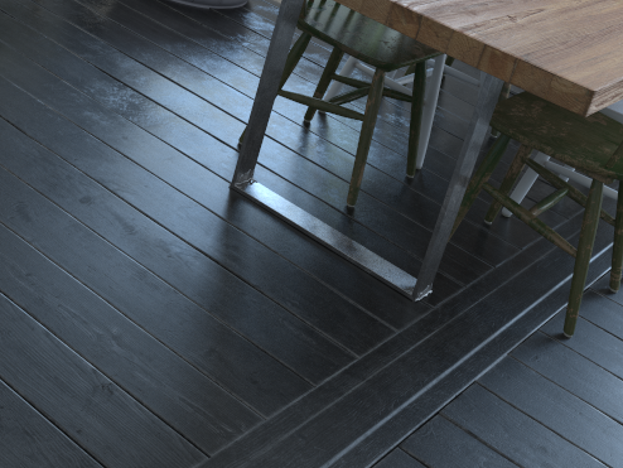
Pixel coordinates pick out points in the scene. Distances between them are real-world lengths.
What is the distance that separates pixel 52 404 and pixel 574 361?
1.29 m

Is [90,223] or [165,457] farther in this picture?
[90,223]

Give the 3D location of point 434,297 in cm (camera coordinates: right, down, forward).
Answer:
(31, 15, 287)

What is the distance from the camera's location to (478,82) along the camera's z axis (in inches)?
148

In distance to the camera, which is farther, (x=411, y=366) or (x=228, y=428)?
(x=411, y=366)

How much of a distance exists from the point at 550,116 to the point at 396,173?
2.11ft

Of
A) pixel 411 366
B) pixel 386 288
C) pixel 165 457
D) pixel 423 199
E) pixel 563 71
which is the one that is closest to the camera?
pixel 165 457

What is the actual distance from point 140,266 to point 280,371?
0.43 meters

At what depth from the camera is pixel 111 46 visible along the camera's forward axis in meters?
3.71

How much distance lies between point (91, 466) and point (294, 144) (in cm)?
158

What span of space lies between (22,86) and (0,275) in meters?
0.99

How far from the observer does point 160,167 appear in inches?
121

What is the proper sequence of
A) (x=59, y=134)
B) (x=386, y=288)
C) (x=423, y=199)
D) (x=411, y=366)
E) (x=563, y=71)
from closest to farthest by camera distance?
(x=563, y=71), (x=411, y=366), (x=386, y=288), (x=59, y=134), (x=423, y=199)

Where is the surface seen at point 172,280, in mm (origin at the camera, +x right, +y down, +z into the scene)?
(-321, 104, 2607)

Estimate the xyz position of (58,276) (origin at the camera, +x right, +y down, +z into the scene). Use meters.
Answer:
(-0.56, 0.09, 2.49)

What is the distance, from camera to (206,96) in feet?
11.7

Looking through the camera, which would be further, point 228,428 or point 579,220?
point 579,220

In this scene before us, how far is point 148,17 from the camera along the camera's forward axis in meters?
4.05

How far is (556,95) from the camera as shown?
2355 mm

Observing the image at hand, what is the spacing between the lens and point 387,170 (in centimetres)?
345

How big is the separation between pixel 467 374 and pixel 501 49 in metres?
0.74

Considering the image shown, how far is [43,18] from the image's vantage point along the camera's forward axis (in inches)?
148

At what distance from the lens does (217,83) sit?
12.1 feet
